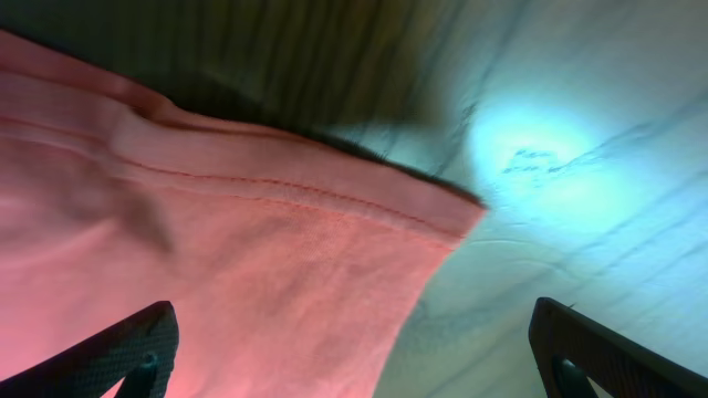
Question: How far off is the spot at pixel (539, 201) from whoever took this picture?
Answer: 113 millimeters.

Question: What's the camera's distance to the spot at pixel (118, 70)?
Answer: 91 millimeters.

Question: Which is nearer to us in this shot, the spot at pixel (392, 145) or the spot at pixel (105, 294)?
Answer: The spot at pixel (392, 145).

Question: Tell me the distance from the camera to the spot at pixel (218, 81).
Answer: 93 millimeters.

